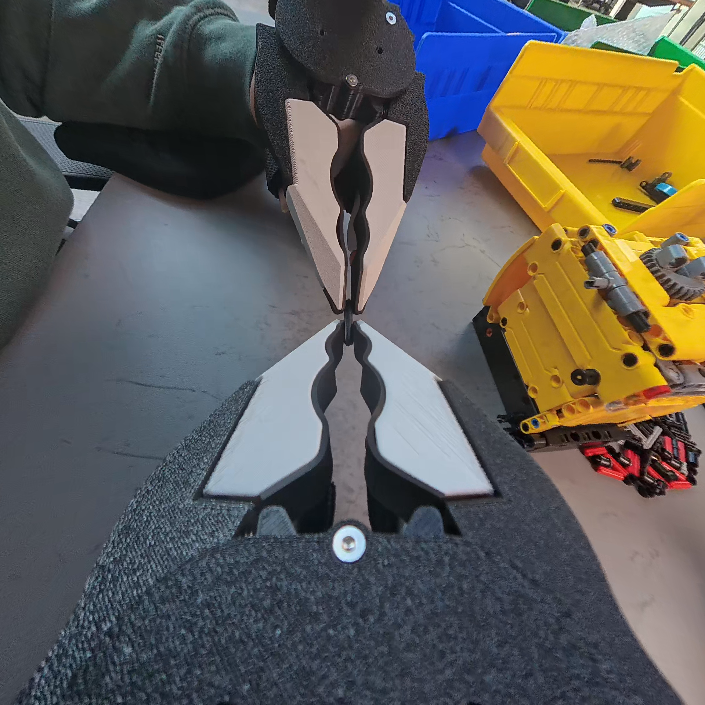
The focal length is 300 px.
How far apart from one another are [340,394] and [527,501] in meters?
0.132

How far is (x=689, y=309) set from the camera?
0.122 metres

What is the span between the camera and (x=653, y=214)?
0.762 feet

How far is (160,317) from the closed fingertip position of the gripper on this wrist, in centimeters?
12.7

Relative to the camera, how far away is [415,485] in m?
0.065

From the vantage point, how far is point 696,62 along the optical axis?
49.2 cm

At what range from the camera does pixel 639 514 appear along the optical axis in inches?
7.27

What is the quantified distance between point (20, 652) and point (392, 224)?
235mm

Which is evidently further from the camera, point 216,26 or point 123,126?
point 123,126

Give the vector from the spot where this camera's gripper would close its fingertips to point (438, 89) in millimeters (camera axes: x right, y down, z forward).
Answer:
(91, -263, 160)

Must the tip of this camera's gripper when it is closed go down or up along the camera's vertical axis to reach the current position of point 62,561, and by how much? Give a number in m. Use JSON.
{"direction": "down", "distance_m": 0.102}

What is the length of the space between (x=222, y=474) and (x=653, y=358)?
0.156 meters

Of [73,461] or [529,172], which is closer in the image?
[73,461]

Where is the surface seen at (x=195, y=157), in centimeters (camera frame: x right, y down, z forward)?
(-12.8, -15.9, 24.1)

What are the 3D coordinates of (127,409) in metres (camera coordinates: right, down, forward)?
(-0.120, 0.030, 0.158)

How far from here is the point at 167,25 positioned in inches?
8.19

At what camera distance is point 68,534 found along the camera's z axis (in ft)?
0.422

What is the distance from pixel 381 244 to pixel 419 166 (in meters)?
0.050

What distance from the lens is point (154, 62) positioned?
0.214 m

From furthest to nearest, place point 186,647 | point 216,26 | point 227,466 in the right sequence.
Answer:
point 216,26, point 227,466, point 186,647

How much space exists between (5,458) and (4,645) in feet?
0.240

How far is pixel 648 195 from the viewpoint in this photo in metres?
0.406

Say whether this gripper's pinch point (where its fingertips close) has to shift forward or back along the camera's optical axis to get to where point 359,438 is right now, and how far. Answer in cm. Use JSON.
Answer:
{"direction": "forward", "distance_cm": 2.2}

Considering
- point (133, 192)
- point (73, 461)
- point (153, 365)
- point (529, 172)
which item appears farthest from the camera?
point (529, 172)

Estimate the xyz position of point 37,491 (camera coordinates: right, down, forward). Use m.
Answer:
(-0.142, 0.063, 0.134)

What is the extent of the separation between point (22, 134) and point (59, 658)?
0.292m
